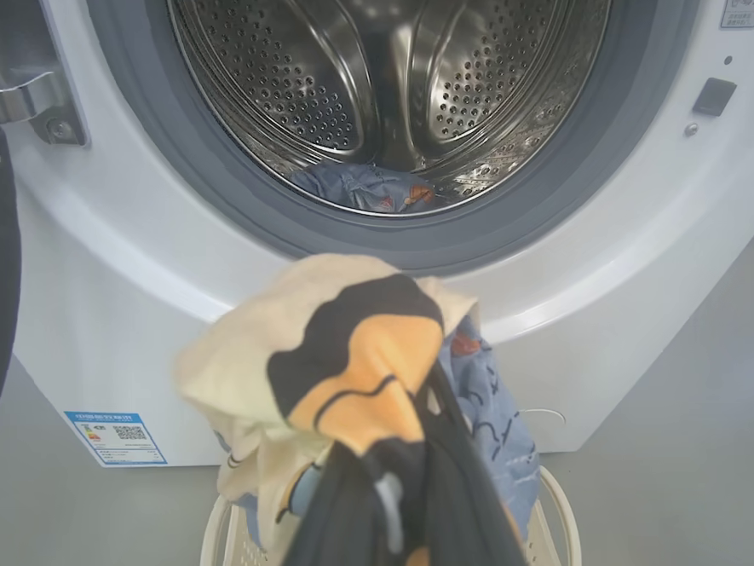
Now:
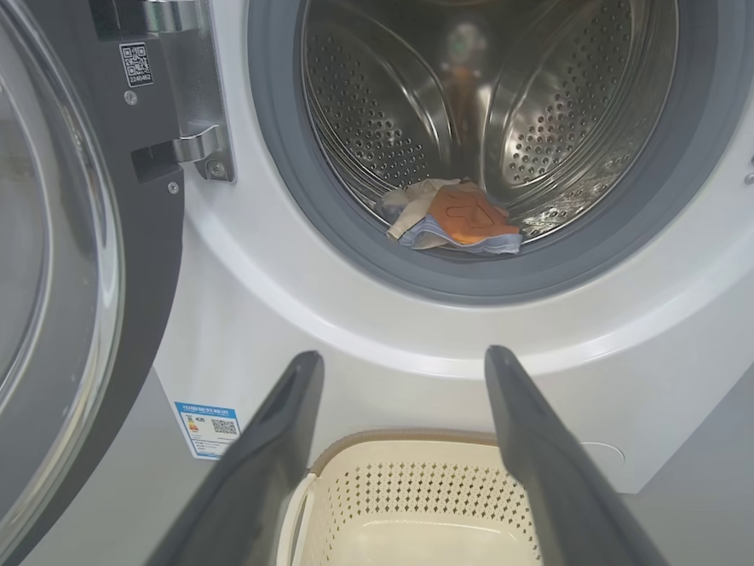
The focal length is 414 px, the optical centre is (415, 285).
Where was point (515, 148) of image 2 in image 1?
[441, 98]
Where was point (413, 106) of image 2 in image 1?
[324, 49]
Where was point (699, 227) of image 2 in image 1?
[637, 184]
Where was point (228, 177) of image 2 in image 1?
[78, 140]
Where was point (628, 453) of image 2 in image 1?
[565, 413]
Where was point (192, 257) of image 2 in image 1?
[42, 242]
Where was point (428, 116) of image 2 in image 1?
[342, 61]
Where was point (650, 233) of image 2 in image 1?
[587, 191]
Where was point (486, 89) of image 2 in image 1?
[405, 29]
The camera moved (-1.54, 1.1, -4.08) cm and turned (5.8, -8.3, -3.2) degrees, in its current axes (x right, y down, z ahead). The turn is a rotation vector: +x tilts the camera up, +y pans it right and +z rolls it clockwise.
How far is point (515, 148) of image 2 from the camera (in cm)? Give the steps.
In image 1: (441, 98)
Lens distortion: small
With the camera's turn undone = (441, 98) rotated by (-5.8, 8.3, 3.2) degrees = (509, 146)
Disparity in x = 509 − 515 = -6 px, too small to triangulate
Depth ≈ 61.1 cm
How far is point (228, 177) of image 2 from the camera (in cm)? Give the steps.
In image 1: (78, 140)
Lens distortion: too large to triangulate
Depth ≈ 29.9 cm
